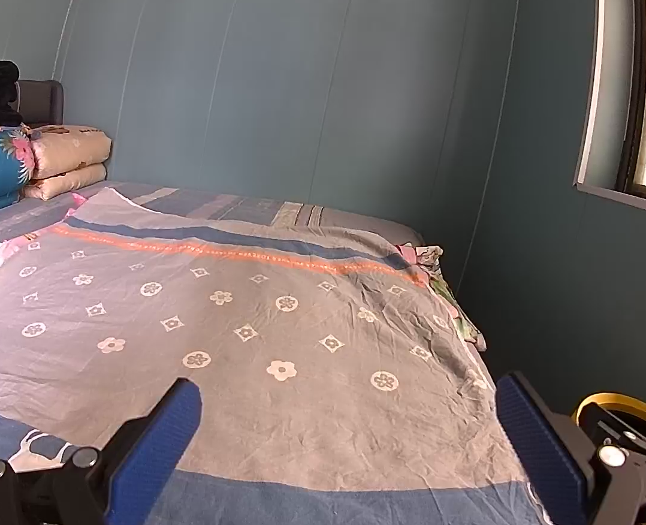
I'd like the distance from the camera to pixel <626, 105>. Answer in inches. 32 inches
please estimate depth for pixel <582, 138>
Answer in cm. 91 centimetres
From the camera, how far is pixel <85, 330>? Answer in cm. 53 centimetres
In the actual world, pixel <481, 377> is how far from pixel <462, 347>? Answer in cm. 11 centimetres
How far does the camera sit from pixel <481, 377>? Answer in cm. 55 centimetres
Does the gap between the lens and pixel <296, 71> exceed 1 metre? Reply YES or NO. YES
